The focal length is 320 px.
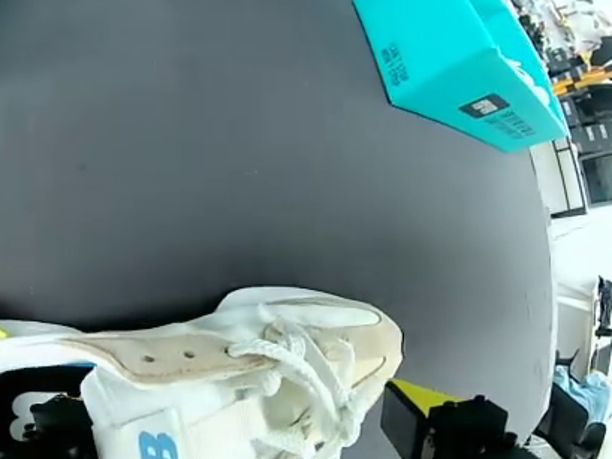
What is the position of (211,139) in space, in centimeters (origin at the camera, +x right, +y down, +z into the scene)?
(-6.4, -6.5, 20.9)

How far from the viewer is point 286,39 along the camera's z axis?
0.861 feet

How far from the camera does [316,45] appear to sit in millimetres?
281

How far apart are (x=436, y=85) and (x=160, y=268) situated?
0.302 m

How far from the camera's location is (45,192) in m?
0.144

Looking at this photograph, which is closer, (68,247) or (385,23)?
(68,247)

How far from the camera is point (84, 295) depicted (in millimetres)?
149

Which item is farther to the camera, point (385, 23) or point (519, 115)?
point (519, 115)

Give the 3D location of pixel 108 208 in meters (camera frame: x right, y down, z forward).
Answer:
(-0.119, -0.016, 0.165)

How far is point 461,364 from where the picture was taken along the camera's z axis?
33.0 centimetres

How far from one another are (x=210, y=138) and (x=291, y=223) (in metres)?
0.085

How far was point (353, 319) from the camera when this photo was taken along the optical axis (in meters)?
0.179

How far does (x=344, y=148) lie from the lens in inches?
10.71

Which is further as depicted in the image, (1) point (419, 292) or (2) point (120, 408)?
(1) point (419, 292)

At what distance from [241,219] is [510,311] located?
46.1 cm

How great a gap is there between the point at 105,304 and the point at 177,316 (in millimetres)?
46

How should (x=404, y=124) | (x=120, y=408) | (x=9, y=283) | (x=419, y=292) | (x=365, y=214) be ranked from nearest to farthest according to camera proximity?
(x=120, y=408)
(x=9, y=283)
(x=365, y=214)
(x=419, y=292)
(x=404, y=124)

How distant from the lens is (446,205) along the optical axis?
34.6cm

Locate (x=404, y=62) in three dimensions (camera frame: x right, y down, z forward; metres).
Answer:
(0.108, -0.180, 0.291)

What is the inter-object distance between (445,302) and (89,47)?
0.413 metres

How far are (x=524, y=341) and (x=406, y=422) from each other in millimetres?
554

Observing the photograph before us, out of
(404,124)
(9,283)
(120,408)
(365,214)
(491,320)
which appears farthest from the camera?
(491,320)

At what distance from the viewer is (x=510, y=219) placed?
464 mm
